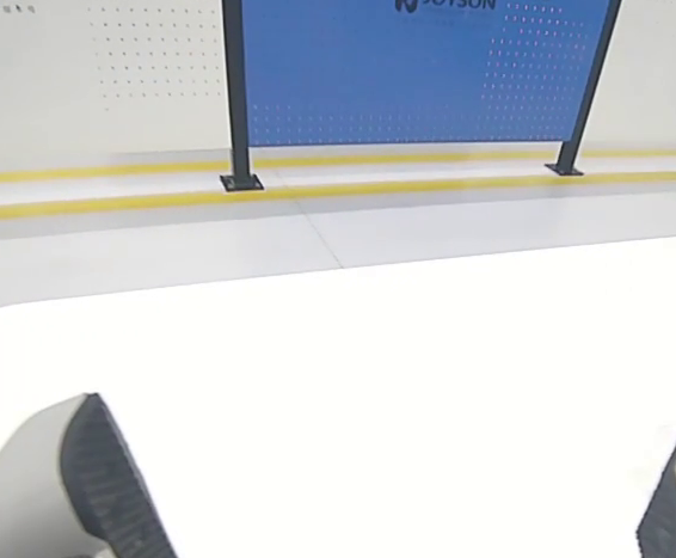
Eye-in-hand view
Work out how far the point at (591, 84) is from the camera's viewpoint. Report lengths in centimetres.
248.6 centimetres.
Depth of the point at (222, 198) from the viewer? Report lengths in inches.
85.9 inches.
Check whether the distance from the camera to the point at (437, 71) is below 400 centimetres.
Yes.
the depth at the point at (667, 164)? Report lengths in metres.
2.921 metres.
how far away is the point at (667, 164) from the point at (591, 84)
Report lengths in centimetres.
77.8 centimetres.
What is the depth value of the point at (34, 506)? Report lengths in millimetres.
80 millimetres.
